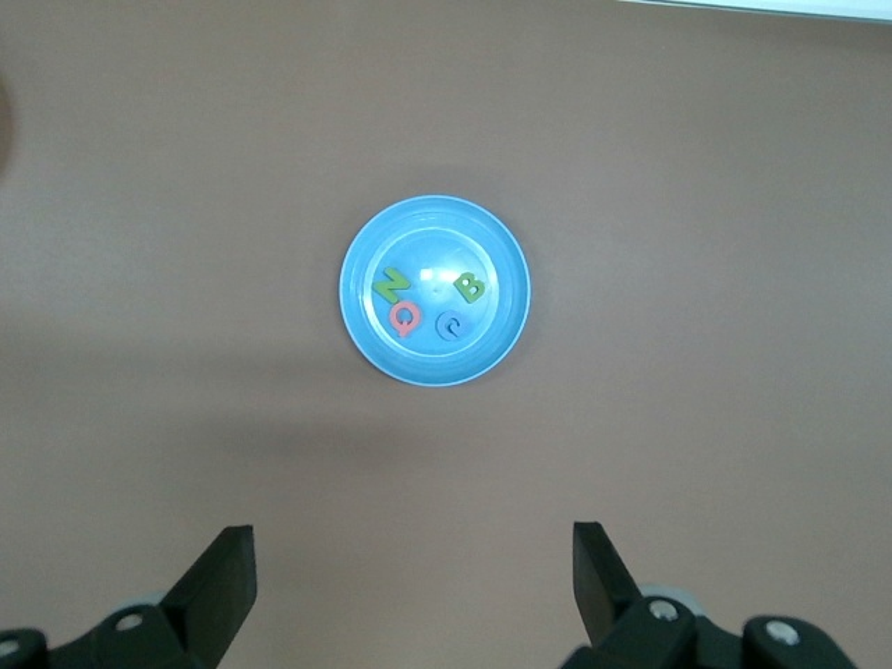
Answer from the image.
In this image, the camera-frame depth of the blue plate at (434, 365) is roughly 0.57 metres.
